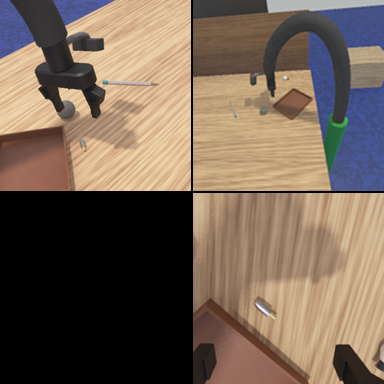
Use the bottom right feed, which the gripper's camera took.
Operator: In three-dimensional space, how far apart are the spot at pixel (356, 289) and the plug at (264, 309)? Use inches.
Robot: 4.8 in
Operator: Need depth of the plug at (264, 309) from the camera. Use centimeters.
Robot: 18.1 cm
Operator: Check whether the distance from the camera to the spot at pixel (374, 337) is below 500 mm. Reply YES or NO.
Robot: YES
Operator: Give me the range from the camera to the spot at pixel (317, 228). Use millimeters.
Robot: 181 mm
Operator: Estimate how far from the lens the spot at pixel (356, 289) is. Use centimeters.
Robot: 21.8 cm
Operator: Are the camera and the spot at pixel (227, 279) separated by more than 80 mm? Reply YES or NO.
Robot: YES
